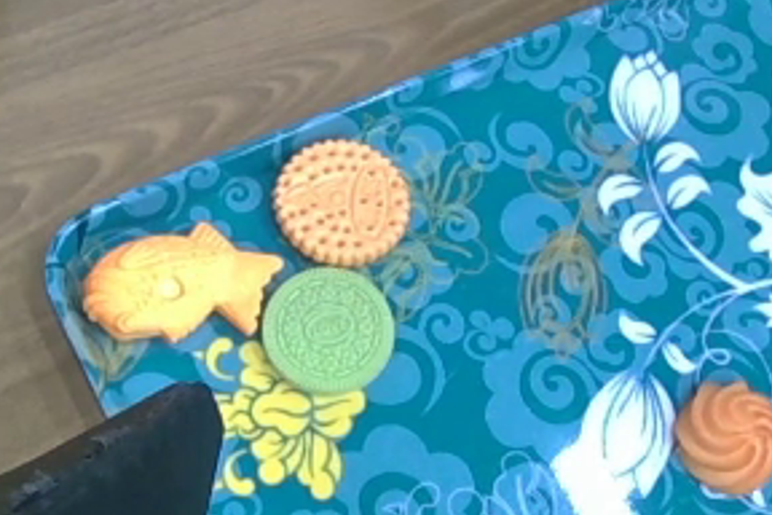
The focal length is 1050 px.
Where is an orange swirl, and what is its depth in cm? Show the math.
Pixel: (735, 438)
Opposite edges: (700, 483), (759, 394)
Size in the image = √((759 − 700)² + (483 − 394)²) = 107 px
Actual size ≈ 3.9 cm
Distance = focal length × actual size / size in the image = 1050 × 3.9 / 107 = 38.3 cm
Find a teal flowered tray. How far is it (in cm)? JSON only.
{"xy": [545, 245], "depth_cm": 39.4}
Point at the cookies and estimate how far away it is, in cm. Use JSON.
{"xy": [344, 199], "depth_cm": 36.8}
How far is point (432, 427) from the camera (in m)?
0.359
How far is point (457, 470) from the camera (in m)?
0.356
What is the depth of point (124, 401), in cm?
33.3
